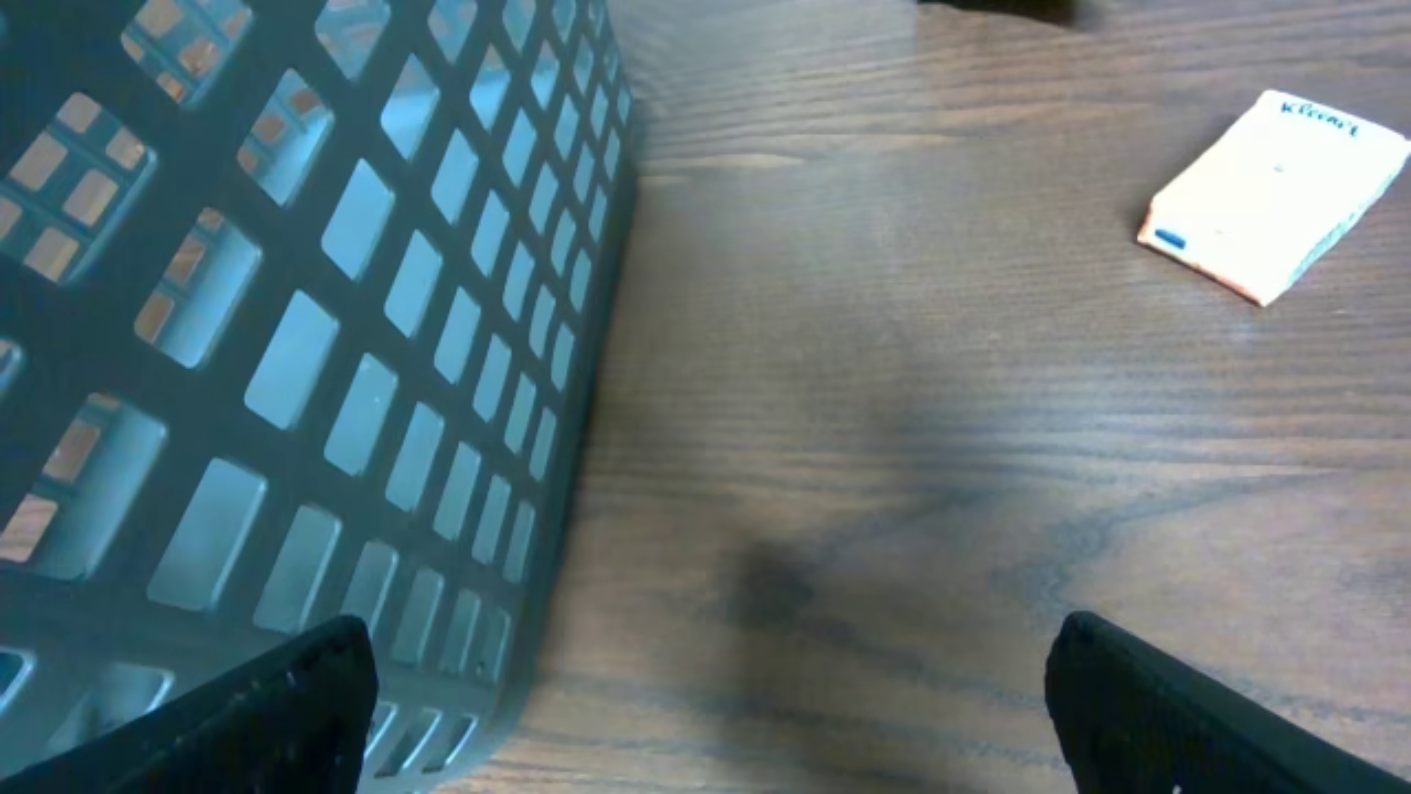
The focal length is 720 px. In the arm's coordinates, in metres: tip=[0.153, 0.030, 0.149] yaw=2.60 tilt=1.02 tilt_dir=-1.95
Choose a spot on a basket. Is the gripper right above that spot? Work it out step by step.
Basket: pixel (316, 188)
Spot straight below the gripper: (825, 754)
Offset right in the image ≈ -0.073 m
Offset up in the image ≈ 0.084 m
Image right, in the arm's axes = (cos(yaw), sin(yaw)) = (cos(2.60), sin(2.60)) = (-0.857, 0.516)
Image up, in the arm's axes = (-sin(yaw), cos(yaw)) = (-0.516, -0.857)
Move = offset right · image right + offset up · image up = -0.073 · (-0.857, 0.516) + 0.084 · (-0.516, -0.857) = (0.019, -0.110) m
New position = tip + move = (0.153, 0.030) + (0.019, -0.110) = (0.172, -0.080) m
Distance to move = √(0.019² + (-0.110)²) = 0.112 m
Lined up (within 0.02 m)? 0.112 ≥ 0.02, so no
